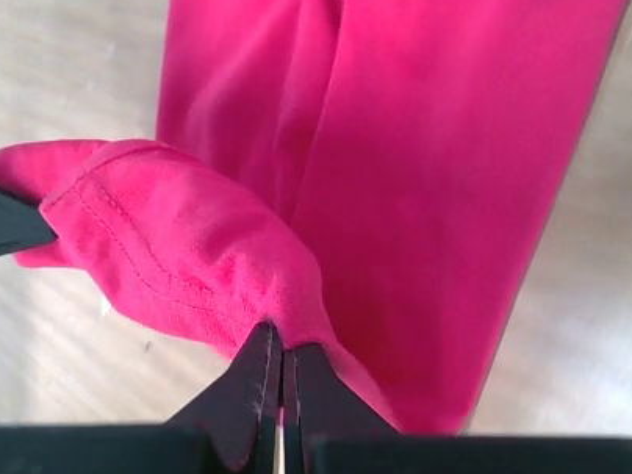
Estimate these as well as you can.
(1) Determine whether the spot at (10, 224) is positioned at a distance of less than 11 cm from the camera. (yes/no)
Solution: No.
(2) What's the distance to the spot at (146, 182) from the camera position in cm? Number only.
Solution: 18.9
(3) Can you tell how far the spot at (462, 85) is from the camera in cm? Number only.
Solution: 21.7
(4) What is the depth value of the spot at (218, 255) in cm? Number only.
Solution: 16.1
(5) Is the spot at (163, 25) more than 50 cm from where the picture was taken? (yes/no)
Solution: No.
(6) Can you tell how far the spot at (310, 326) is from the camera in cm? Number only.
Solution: 13.9
